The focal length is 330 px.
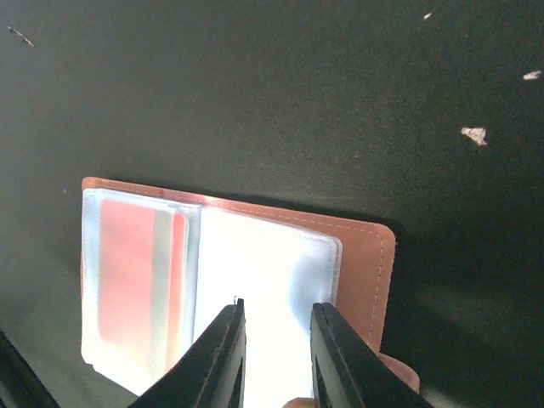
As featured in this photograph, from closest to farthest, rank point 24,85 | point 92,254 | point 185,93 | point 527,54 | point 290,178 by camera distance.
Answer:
point 527,54 < point 290,178 < point 185,93 < point 92,254 < point 24,85

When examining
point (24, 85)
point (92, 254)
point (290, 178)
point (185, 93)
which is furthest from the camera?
point (24, 85)

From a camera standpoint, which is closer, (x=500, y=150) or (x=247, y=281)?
(x=500, y=150)

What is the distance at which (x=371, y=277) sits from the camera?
0.10 m

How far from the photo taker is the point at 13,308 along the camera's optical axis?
9.60 inches

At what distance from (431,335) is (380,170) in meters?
0.05

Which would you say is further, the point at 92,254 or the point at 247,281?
the point at 92,254

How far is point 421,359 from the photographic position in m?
0.10

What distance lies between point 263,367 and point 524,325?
3.21 inches

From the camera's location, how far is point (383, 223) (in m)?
0.10

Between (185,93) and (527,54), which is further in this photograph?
(185,93)

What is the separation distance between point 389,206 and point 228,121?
7.0cm

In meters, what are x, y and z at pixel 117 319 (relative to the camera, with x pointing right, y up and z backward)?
(-0.072, -0.055, -0.158)

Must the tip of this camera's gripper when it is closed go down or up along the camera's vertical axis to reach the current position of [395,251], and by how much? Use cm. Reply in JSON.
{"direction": "up", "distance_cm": 1.9}

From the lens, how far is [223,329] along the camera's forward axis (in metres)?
0.08

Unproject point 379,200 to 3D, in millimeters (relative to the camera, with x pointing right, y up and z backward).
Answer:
(34, 2, -103)

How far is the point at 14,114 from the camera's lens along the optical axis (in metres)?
0.23

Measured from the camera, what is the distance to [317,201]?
114mm

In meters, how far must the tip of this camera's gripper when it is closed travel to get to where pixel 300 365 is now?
0.03

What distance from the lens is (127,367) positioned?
0.16 meters

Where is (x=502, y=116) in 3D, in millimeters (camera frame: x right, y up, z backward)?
(61, 23, -85)

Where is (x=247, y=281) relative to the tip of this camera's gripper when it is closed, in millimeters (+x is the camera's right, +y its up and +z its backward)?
(-10, 5, -27)

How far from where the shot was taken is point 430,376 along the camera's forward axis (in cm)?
9.7

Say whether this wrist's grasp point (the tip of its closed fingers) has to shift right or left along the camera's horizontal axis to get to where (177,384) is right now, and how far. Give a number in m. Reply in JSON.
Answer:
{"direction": "left", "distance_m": 0.018}

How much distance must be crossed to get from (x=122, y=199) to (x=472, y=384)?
147 mm

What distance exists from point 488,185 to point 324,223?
47 mm

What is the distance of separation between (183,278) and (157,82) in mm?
90
